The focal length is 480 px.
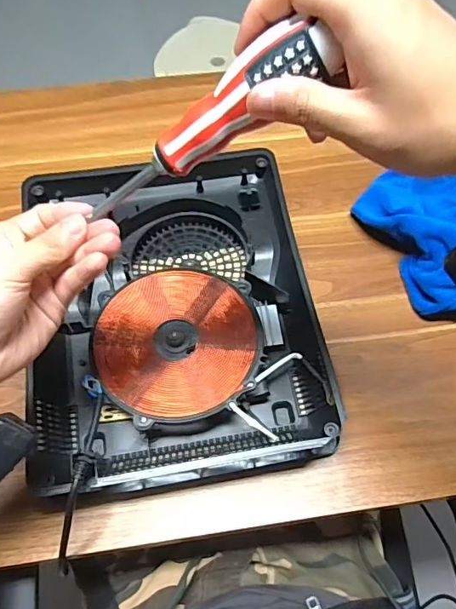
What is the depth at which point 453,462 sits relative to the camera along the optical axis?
441mm

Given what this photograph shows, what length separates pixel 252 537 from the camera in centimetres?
52.2

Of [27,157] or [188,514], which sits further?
[27,157]

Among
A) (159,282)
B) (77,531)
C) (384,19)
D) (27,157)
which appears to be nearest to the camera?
(384,19)

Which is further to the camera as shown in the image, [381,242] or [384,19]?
[381,242]

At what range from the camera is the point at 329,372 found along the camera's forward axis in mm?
427

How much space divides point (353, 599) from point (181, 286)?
0.40 metres

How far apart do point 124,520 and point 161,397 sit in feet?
0.39

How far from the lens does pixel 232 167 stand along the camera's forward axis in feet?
1.86

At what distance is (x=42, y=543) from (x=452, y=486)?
0.38 metres

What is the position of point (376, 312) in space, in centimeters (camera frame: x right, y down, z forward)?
(16.3, 1.4, 52.4)

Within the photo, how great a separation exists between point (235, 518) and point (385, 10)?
381 mm

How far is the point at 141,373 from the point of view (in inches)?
17.18

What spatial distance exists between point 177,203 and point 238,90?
0.29 m

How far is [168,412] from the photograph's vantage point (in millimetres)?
416

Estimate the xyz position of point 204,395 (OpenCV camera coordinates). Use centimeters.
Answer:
(-2.0, 8.6, 42.2)

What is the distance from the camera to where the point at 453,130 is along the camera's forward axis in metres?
0.23

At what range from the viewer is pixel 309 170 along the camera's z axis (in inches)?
24.70

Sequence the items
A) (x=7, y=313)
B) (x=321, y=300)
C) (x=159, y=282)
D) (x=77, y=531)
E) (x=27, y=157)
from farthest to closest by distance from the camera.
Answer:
(x=27, y=157) → (x=321, y=300) → (x=159, y=282) → (x=77, y=531) → (x=7, y=313)

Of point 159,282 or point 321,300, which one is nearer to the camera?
point 159,282

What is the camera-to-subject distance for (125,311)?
1.532 feet

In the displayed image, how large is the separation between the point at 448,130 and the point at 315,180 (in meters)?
0.40

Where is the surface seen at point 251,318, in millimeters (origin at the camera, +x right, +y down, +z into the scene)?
(23, 18, 459)
